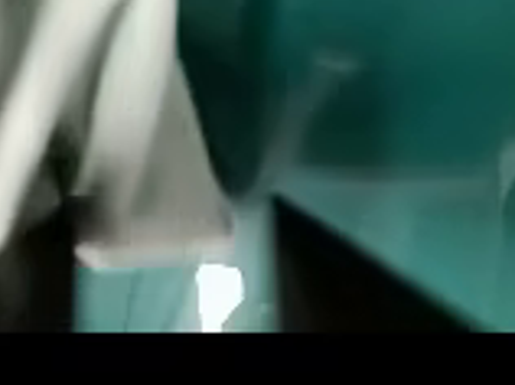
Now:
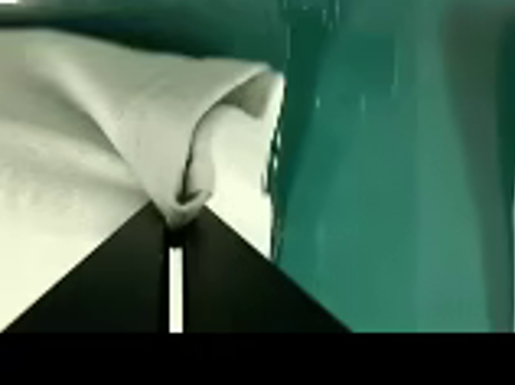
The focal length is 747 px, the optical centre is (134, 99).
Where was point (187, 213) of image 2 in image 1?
on the gripper
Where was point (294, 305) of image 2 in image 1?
on the gripper
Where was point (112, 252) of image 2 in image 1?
on the gripper
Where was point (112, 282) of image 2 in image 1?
on the gripper
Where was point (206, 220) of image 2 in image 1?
on the gripper
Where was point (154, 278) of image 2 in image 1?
on the gripper
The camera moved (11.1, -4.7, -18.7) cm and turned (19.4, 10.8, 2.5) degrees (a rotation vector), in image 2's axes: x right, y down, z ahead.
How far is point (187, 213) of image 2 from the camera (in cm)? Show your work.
In image 1: it moves with the camera, so can't triangulate
Depth ≈ 15.1 cm
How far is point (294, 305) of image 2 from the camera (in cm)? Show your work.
In image 1: it moves with the camera, so can't triangulate
Depth ≈ 11.2 cm
